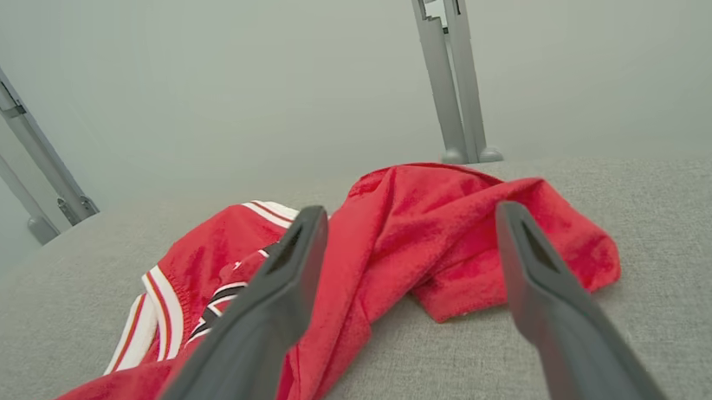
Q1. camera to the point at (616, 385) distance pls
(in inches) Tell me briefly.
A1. About 2.4 inches.

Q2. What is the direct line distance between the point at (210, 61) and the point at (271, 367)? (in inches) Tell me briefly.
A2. It's about 33.8 inches.

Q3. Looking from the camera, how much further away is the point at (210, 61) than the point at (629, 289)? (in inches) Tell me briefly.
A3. Roughly 23.6 inches.

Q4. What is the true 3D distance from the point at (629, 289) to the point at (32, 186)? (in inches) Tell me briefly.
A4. 52.1 inches

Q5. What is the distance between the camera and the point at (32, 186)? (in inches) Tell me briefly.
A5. I'd estimate 44.5 inches.

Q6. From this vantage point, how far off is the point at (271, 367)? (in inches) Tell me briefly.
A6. That's 3.1 inches.

